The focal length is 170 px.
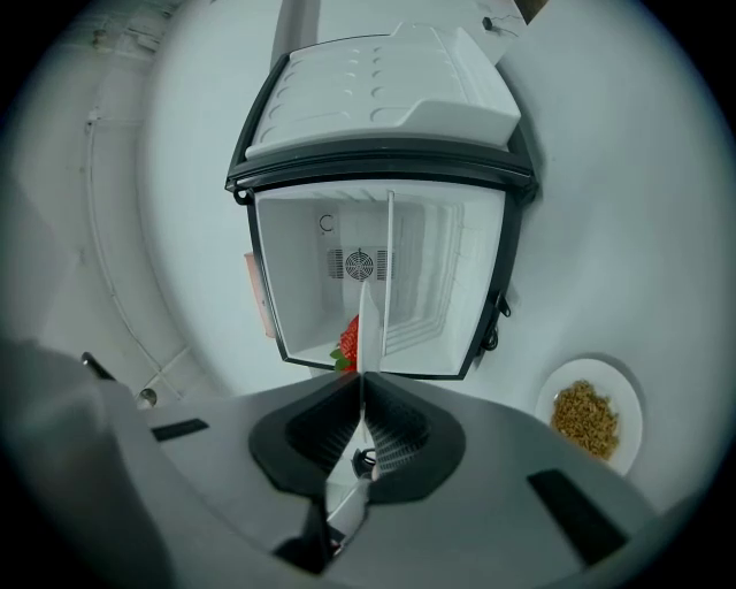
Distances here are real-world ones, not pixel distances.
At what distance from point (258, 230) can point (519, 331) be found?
0.504 m

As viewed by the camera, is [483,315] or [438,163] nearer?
[438,163]

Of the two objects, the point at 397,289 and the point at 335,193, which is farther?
the point at 397,289

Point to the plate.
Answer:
(370, 339)

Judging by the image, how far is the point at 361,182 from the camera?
0.235m

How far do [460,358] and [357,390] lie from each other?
0.336 m

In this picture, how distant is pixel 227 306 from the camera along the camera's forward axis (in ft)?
3.184

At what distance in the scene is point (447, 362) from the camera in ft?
1.226

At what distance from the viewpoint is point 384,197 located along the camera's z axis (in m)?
0.327

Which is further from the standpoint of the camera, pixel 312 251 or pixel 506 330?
pixel 312 251

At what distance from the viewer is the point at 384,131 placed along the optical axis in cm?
16.5

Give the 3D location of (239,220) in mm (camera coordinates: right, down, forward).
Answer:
(-626, -341, 709)

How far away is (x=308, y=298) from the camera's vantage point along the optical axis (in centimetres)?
48.2

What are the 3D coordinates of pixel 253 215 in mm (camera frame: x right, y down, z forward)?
(-212, -138, 276)

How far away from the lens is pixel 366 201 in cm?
39.6

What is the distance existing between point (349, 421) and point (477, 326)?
0.309m

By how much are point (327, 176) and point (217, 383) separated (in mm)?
2628

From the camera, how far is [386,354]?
41.4 centimetres
